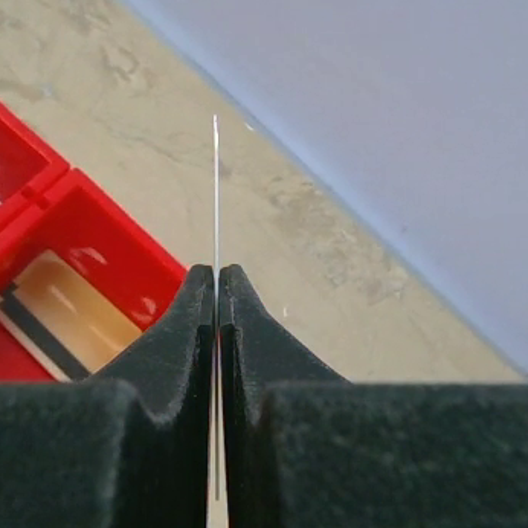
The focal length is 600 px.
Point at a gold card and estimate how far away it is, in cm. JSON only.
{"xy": [66, 312], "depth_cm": 38.3}
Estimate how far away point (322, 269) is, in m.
0.528
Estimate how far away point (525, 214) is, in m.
0.528
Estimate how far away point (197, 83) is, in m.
0.565
